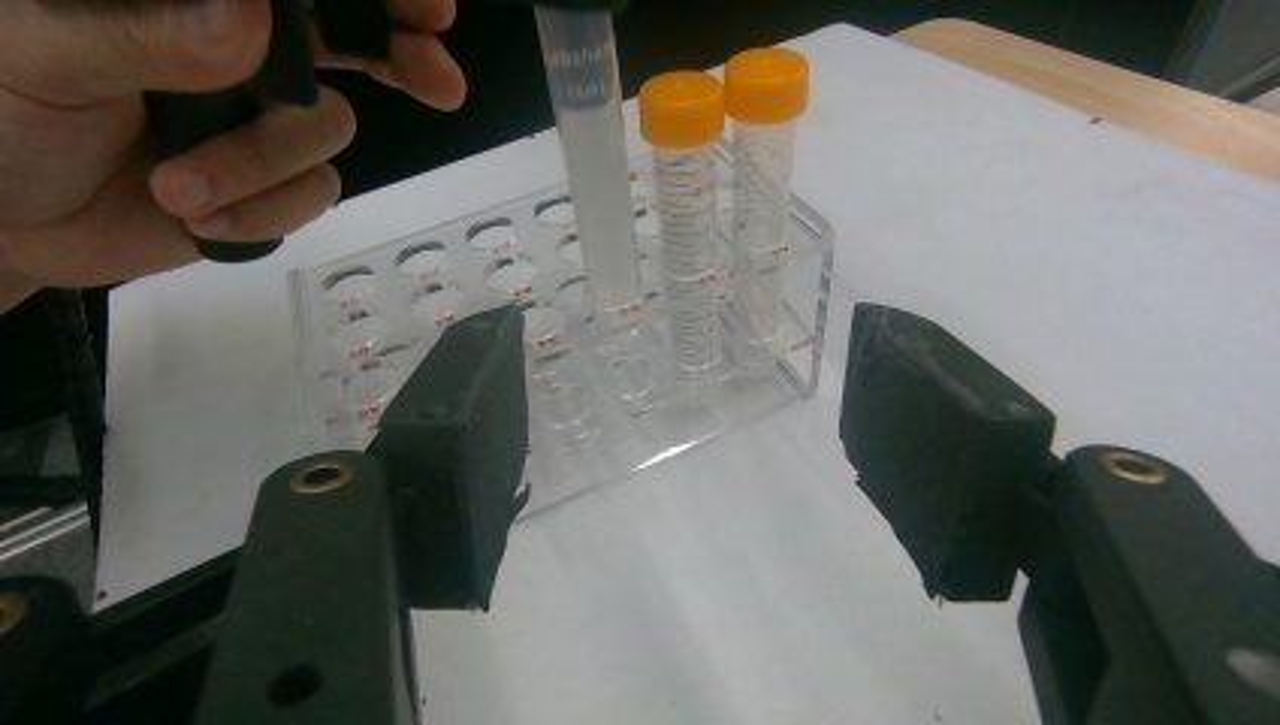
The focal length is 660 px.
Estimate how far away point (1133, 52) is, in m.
1.154
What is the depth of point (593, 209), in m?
0.168
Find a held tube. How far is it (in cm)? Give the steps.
Position in the image: (596, 167)
Opposite edges: (565, 159), (625, 149)
Size in pixels = √((625 − 565)² + (159 − 149)²) = 61 px
True size ≈ 1.5 cm
Distance from the camera = focal length × true size / size in pixels = 660 × 1.5 / 61 = 16.2 cm
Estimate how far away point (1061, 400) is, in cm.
22.6
